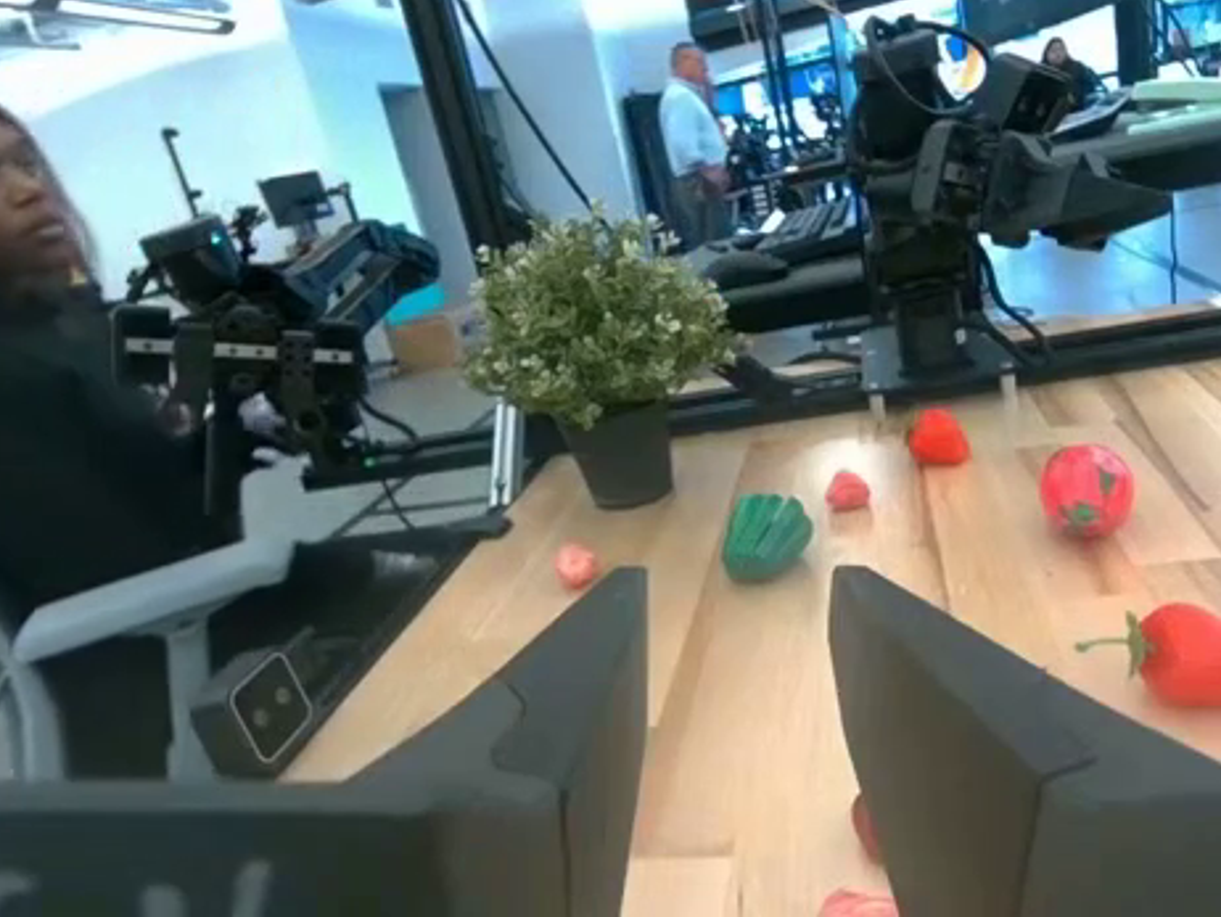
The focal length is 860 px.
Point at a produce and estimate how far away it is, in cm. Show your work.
Location: (1193, 656)
Opposite edges: (1153, 691), (1201, 609)
Span in pixels = √((1201 - 1153)² + (691 - 609)²) = 95 px
True span ≈ 3.8 cm
Depth = focal length × true span / span in pixels = 860 × 3.8 / 95 = 34.4 cm
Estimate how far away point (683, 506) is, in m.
0.640
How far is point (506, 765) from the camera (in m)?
0.059
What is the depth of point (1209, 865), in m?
0.043
